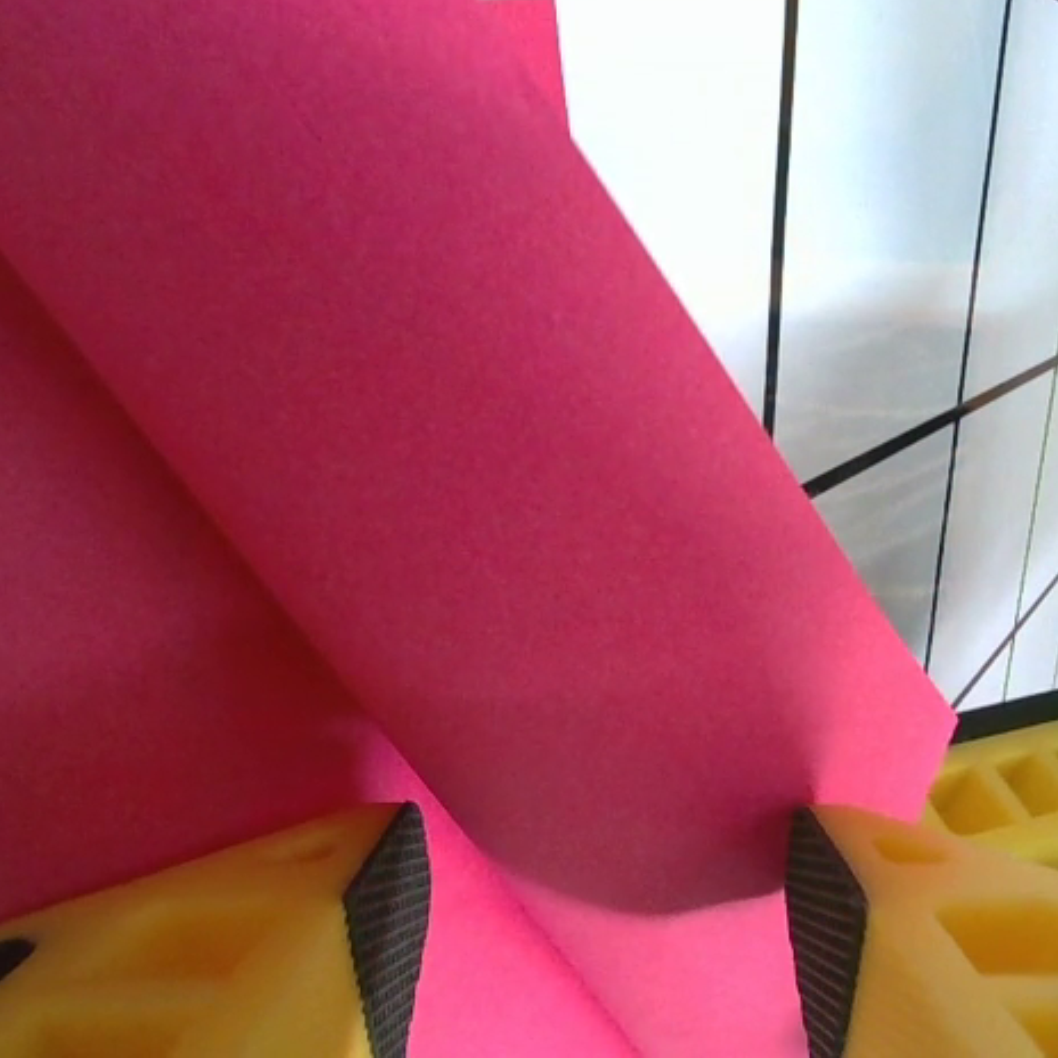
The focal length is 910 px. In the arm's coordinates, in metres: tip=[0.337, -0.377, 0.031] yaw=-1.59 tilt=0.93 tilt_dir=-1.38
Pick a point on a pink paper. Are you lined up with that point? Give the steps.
Pink paper: pixel (302, 204)
Where the gripper would land, going straight down: (606, 844)
Offset right in the picture ≈ -0.024 m
Offset up in the picture ≈ 0.063 m
Picture right, in the arm's axes = (cos(yaw), sin(yaw)) = (cos(-1.59), sin(-1.59)) = (-0.019, -1.000)
Picture up, in the arm's axes = (-sin(yaw), cos(yaw)) = (1.000, -0.019)
Move = offset right × picture right + offset up × picture up = -0.024 × (-0.019, -1.000) + 0.063 × (1.000, -0.019) = (0.063, 0.023) m
New position = tip + move = (0.337, -0.377) + (0.063, 0.023) = (0.400, -0.354) m
Distance to move = √(0.063² + 0.023²) = 0.067 m
Lined up (within 0.02 m)? 0.067 ≥ 0.02, so no
